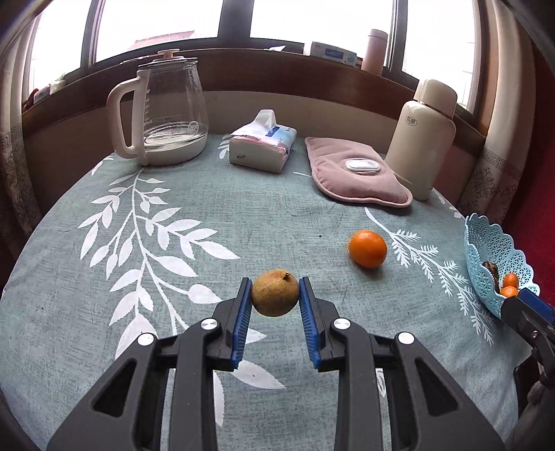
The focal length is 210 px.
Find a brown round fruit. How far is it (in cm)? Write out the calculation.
Pixel: (275, 293)
Edge pixels: (275, 269), (275, 317)
Apparent span = 317 - 269 = 48 px
Actual span: about 2.7 cm
Depth = focal length * actual span / apparent span = 210 * 2.7 / 48 = 11.8 cm
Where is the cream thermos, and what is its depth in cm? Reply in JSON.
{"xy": [427, 135], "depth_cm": 28.7}
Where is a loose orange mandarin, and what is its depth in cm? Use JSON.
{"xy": [368, 249], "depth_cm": 19.6}
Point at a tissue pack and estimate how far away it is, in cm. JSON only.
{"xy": [262, 141], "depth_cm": 31.4}
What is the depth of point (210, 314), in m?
0.152
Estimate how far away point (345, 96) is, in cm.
46.5
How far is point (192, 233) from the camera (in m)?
0.213
